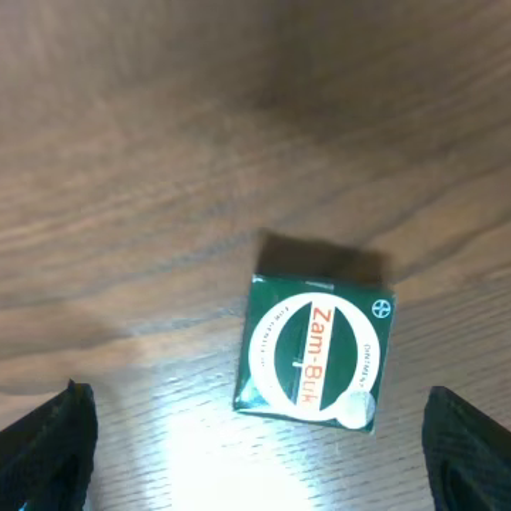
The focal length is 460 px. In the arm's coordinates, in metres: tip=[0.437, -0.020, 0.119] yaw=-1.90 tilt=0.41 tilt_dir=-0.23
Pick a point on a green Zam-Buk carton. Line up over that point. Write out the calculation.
Green Zam-Buk carton: pixel (315, 354)
Spot straight below the gripper: (269, 329)
Gap right in the picture ≈ 0.020 m
Gap up in the picture ≈ -0.011 m
Picture right, in the arm's axes = (cos(yaw), sin(yaw)) = (cos(-1.90), sin(-1.90)) = (-0.323, -0.946)
Picture up, in the arm's axes = (-sin(yaw), cos(yaw)) = (0.946, -0.323)
Move = gap right × picture right + gap up × picture up = 0.020 × (-0.323, -0.946) + (-0.011) × (0.946, -0.323) = (-0.017, -0.015) m
Goal = tip + move = (0.437, -0.020) + (-0.017, -0.015) = (0.420, -0.035) m
Length of the move = √((-0.017)² + (-0.015)²) = 0.023 m
Lined up already (within 0.02 m)? 0.023 ≥ 0.02, so no
